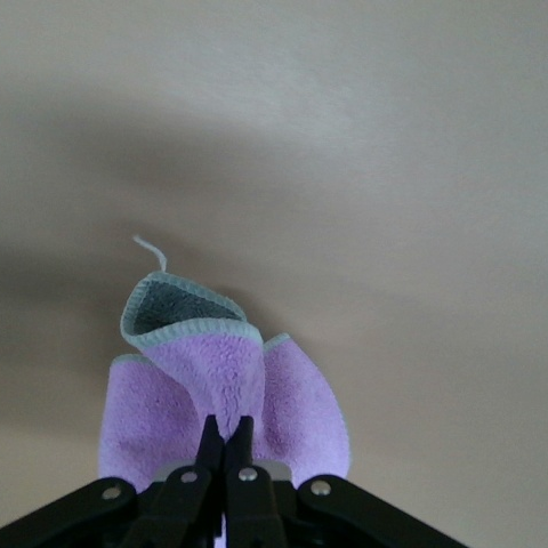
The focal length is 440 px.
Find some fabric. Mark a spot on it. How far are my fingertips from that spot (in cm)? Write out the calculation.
Where the fingertips would meet: pixel (230, 436), depth ~ 16.4 cm
Fabric: pixel (204, 362), depth ~ 15.7 cm
Ahead = object depth - fingertip depth = 15.7 - 16.4 = -0.7 cm
Right of the fingertips ~ -0.9 cm
Down from the fingertips ~ -2.9 cm
Straight-line distance = sqrt(ahead**2 + right**2 + down**2) = sqrt((-0.7)**2 + (-0.9)**2 + (-2.9)**2) = 3.1 cm
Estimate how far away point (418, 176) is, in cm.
31.2
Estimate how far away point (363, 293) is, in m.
0.338
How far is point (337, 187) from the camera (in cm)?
31.1
